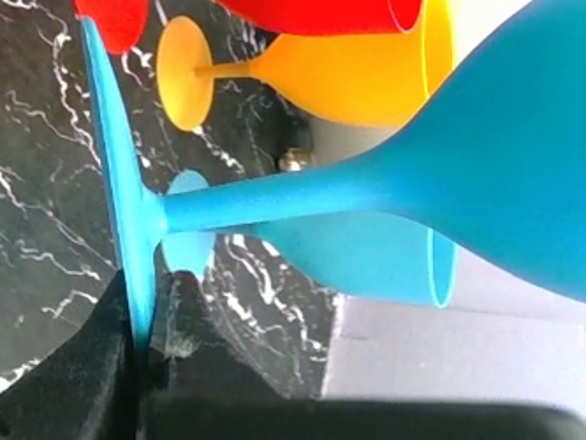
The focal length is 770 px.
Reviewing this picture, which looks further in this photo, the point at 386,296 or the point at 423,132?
the point at 386,296

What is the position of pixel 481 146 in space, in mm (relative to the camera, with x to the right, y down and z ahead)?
(33, -13, 141)

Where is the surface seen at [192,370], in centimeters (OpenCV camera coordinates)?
(-1.2, 1.7, 8.8)

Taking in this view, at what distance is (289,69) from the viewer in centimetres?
44.4

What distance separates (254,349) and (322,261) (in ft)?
0.638

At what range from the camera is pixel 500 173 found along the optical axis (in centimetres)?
13.9

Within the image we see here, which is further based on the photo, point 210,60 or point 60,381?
point 210,60

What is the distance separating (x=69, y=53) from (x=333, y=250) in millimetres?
181

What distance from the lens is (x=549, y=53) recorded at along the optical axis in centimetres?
13.7

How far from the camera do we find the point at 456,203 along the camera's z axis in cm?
14.5

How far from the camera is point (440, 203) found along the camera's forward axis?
0.146m

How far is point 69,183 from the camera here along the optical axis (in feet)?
1.269

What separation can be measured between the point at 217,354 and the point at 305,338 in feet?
2.103

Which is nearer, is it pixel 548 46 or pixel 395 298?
pixel 548 46

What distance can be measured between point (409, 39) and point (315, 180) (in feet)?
0.909

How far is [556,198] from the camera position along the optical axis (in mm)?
136

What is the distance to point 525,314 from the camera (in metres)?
0.778
